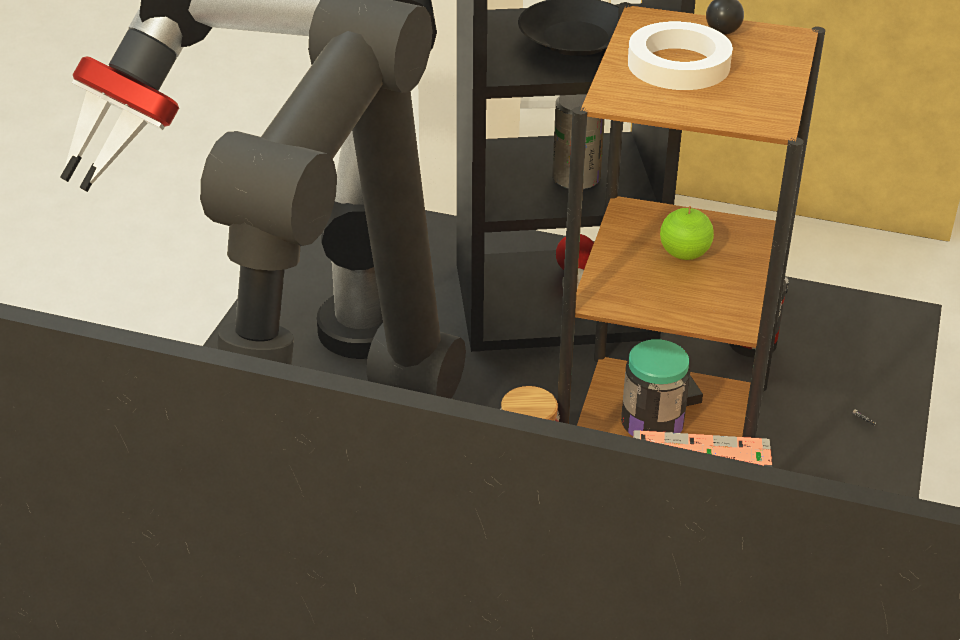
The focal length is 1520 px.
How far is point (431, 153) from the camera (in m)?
3.073
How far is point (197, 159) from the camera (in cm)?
411.4
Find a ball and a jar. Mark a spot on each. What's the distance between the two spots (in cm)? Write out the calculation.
Ball: at (725, 15), depth ≈ 169.8 cm
Jar: at (655, 387), depth ≈ 191.0 cm
Gap across the image ≈ 42.8 cm
Depth gap = 191.0 − 169.8 = 21.2 cm
Straight-line distance = √(gap across the image² + depth gap²) = √(42.8² + 21.2²) = 47.8 cm
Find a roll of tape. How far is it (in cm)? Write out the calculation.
Position in the image: (676, 70)
Edges: (628, 56), (731, 56)
Span in pixels = 731 − 628 = 103 px
Actual span ≈ 11.1 cm
Distance = focal length × actual span / span in pixels = 1520 × 11.1 / 103 = 163.8 cm
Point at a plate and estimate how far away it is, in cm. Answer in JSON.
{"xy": [570, 25], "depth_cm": 199.1}
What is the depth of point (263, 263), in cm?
142.0
